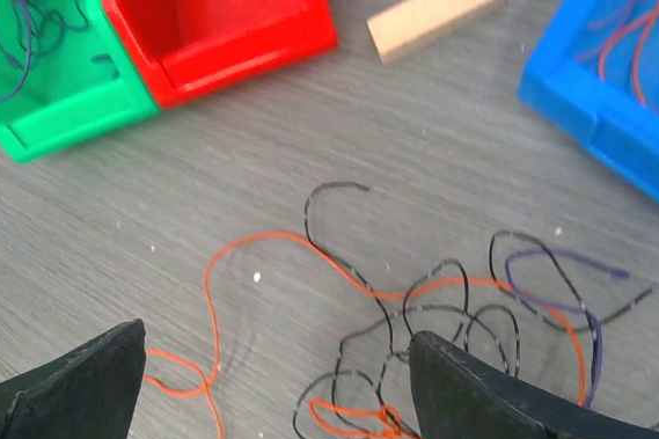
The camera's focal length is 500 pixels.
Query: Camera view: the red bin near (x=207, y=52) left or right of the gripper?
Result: left
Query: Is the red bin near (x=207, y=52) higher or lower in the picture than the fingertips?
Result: higher
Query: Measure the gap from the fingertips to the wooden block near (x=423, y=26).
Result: 23.0 cm
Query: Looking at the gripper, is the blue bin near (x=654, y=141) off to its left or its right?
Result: right
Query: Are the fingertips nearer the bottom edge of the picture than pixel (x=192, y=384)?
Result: no
